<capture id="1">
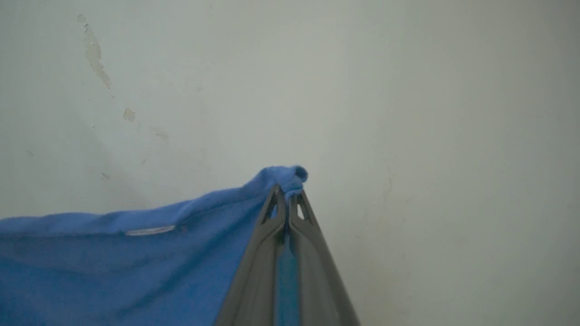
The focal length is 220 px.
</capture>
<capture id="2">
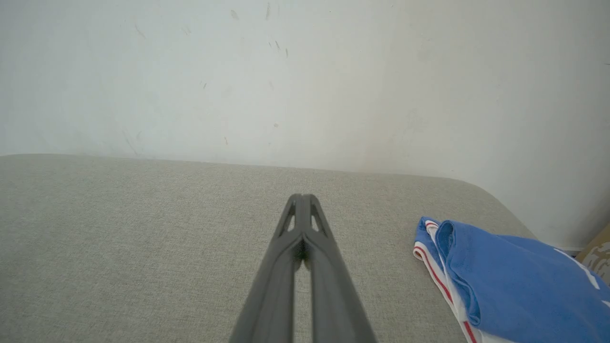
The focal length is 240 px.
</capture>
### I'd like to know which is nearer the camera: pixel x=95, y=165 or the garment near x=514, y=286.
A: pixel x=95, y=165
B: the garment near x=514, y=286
B: the garment near x=514, y=286

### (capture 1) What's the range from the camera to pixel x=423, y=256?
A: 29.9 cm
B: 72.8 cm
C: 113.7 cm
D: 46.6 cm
A: 29.9 cm

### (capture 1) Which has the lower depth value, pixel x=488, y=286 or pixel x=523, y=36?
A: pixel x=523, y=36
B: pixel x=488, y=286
A: pixel x=523, y=36

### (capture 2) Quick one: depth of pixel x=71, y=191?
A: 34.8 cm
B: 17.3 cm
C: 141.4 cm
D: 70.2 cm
A: 34.8 cm

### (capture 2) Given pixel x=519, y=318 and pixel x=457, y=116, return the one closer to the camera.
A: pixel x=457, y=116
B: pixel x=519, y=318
B: pixel x=519, y=318

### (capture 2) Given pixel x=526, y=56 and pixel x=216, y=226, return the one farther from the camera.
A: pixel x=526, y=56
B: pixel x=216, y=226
A: pixel x=526, y=56

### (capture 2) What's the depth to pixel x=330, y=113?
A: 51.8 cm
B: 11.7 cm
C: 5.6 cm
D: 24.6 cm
A: 51.8 cm

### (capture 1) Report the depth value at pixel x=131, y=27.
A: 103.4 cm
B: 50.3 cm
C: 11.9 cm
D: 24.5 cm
D: 24.5 cm

